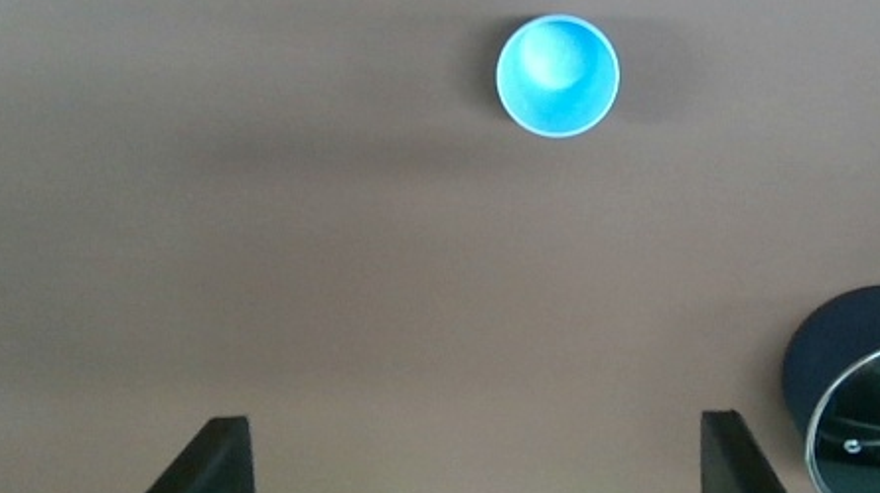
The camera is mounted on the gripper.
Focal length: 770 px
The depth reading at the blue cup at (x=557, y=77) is 55.5 cm.
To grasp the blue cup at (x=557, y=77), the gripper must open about 8.5 cm.
